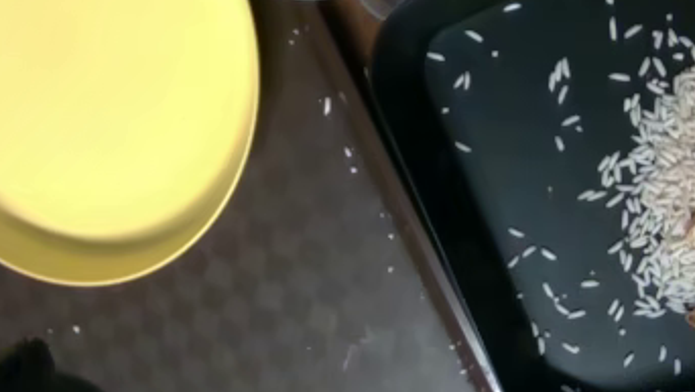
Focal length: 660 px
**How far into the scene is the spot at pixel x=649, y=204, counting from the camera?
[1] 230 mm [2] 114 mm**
[1] 230 mm

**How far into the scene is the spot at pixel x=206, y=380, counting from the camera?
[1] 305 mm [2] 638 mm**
[1] 305 mm

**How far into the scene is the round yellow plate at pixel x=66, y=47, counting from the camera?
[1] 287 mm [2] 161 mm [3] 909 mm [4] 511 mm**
[1] 287 mm

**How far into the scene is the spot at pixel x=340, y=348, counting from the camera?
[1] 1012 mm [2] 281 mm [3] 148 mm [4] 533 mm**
[2] 281 mm

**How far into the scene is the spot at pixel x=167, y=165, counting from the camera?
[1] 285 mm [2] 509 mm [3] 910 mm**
[1] 285 mm

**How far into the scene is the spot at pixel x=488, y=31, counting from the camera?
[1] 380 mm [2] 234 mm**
[2] 234 mm

